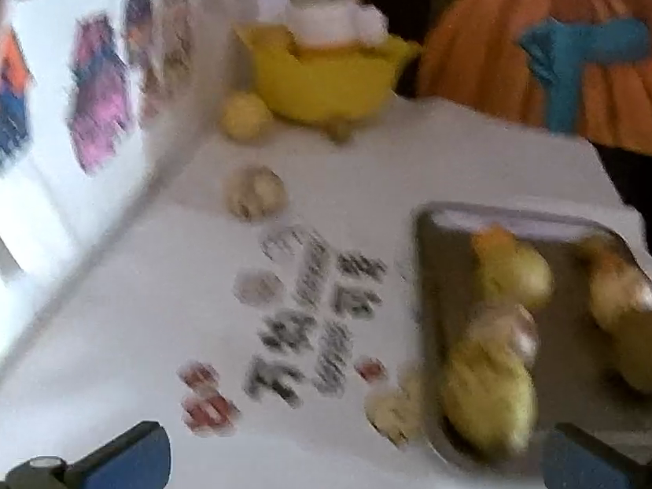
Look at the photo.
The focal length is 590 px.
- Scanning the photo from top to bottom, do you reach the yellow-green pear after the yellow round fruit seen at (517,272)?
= yes
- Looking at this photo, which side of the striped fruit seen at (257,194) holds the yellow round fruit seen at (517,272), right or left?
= right
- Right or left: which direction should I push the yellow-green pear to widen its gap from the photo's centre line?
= right
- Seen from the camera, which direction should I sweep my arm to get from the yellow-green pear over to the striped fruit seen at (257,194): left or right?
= left
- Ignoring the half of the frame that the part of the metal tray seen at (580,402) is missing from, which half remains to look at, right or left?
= right
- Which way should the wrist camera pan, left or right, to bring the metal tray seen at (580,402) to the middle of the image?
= right
